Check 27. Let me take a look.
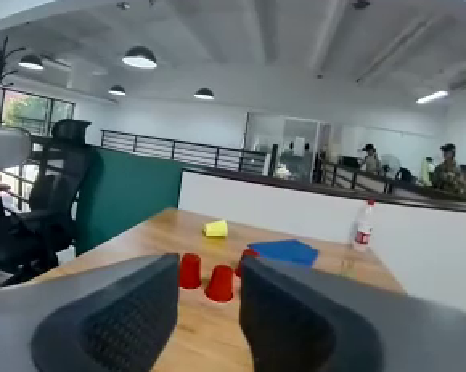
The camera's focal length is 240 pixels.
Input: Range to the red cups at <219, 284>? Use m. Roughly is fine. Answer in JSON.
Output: {"estimate_m": 0.59}
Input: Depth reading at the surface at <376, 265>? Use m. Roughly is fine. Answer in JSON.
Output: {"estimate_m": 0.90}
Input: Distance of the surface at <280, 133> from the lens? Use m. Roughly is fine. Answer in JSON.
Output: {"estimate_m": 5.36}
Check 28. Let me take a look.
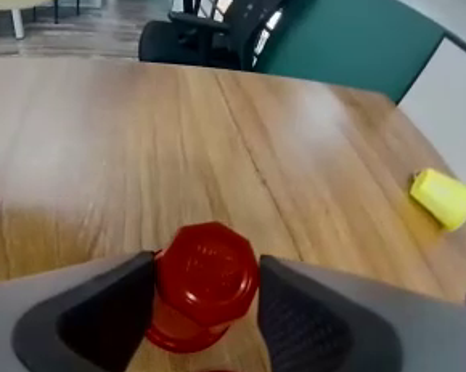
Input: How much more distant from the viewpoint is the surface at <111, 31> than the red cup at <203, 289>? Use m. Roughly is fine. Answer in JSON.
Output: {"estimate_m": 1.68}
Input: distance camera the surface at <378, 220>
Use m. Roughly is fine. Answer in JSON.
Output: {"estimate_m": 0.28}
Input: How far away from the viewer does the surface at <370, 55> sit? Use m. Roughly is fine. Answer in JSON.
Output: {"estimate_m": 0.59}
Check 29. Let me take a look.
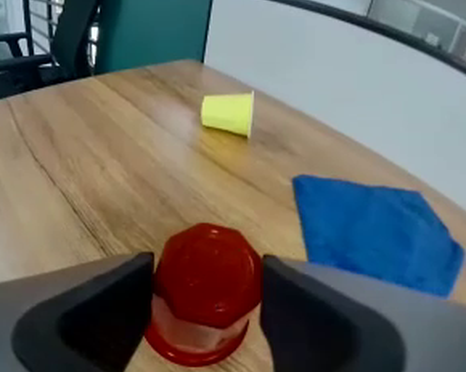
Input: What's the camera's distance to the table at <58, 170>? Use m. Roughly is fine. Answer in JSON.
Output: {"estimate_m": 0.24}
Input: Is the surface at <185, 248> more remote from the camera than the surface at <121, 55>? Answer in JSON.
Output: {"estimate": false}
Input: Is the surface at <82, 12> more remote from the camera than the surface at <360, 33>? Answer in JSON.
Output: {"estimate": true}
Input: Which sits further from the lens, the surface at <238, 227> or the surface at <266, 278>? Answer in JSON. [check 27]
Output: {"estimate": "surface at <238, 227>"}
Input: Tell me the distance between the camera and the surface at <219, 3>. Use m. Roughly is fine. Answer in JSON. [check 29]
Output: {"estimate_m": 0.48}
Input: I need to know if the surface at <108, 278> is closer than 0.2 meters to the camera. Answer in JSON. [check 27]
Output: {"estimate": true}
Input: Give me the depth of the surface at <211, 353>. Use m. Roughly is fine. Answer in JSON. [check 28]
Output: {"estimate_m": 0.15}
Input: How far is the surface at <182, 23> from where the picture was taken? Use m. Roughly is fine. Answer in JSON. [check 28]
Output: {"estimate_m": 0.71}
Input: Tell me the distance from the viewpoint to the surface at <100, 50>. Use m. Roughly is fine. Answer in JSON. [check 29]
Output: {"estimate_m": 0.92}
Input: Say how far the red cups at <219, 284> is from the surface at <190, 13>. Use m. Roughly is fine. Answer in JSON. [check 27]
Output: {"estimate_m": 4.36}
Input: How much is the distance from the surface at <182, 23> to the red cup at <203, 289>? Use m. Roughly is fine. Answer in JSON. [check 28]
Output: {"estimate_m": 0.88}
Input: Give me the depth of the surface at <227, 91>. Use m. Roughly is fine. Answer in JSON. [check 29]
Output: {"estimate_m": 0.49}
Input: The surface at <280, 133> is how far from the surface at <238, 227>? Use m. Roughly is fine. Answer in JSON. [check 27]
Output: {"estimate_m": 4.56}
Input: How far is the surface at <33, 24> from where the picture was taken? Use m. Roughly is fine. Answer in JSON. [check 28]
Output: {"estimate_m": 1.47}
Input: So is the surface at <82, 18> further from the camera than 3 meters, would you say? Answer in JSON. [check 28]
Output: {"estimate": false}
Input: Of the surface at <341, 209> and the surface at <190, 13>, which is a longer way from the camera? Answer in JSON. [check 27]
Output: {"estimate": "surface at <190, 13>"}
